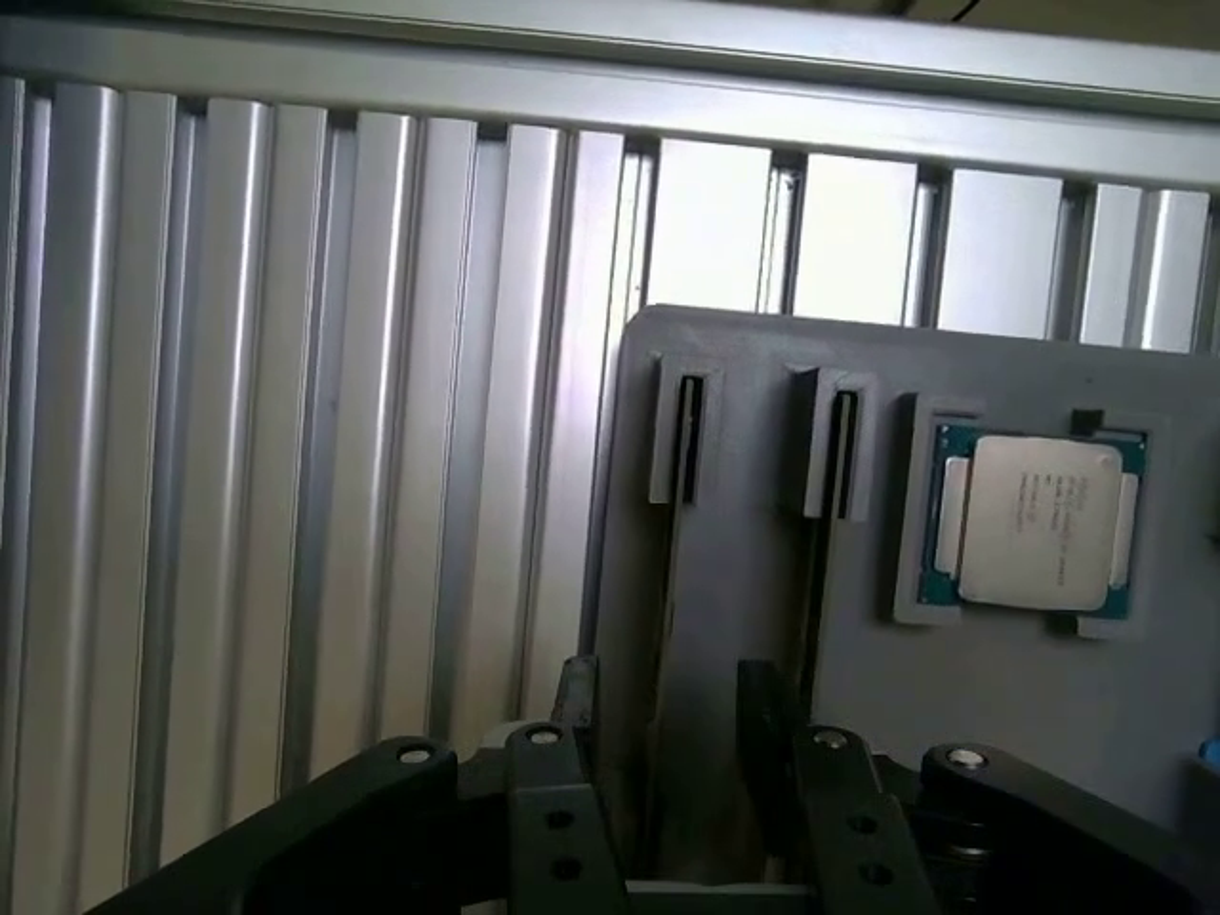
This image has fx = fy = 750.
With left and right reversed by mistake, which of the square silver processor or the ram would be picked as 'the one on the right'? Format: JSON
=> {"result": "the ram"}
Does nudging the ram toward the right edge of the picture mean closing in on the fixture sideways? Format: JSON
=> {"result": "yes"}
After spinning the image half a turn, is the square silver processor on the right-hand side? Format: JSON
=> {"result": "no"}
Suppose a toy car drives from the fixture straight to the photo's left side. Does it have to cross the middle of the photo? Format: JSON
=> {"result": "yes"}
